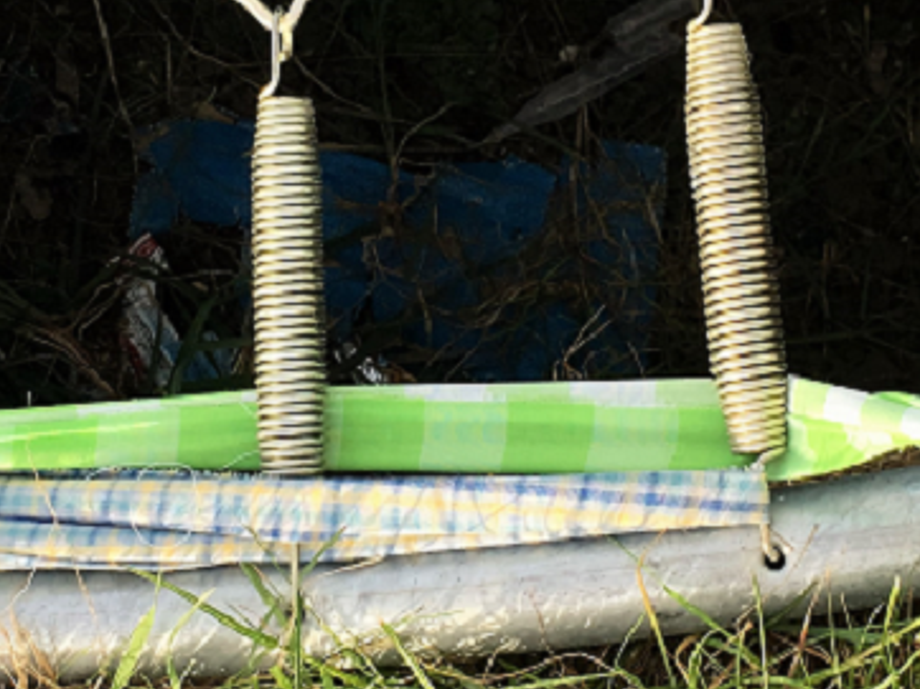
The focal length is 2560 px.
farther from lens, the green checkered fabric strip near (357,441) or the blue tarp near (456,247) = the blue tarp
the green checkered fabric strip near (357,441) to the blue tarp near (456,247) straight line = 21.1 centimeters
